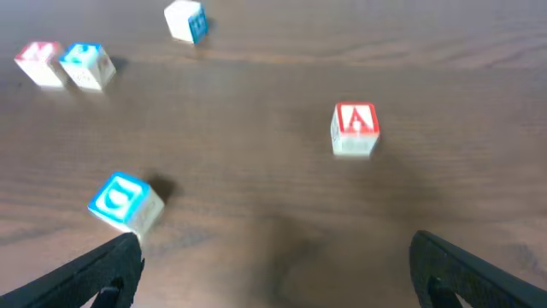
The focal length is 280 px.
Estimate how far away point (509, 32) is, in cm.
30.9
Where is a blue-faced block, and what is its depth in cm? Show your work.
Pixel: (124, 204)
Edges: (102, 186), (154, 221)
Apparent size = √((154 - 102)² + (221 - 186)²) = 63 px
Real size ≈ 4.1 cm
Depth = focal length · real size / apparent size = 280 · 4.1 / 63 = 18.2 cm
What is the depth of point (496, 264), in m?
0.18
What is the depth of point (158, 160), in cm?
22.9
